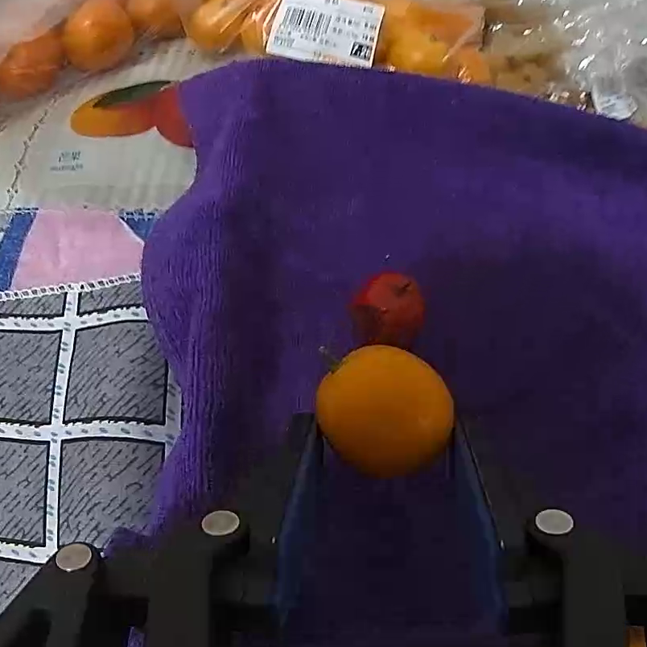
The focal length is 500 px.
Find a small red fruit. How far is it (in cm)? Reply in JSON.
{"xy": [390, 302], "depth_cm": 15.1}
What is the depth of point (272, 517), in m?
0.08
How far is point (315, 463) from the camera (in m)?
0.10
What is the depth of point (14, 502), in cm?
11.1
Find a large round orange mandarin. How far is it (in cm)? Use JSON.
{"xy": [385, 411], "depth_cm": 10.4}
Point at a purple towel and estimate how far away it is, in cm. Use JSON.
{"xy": [604, 273], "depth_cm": 20.2}
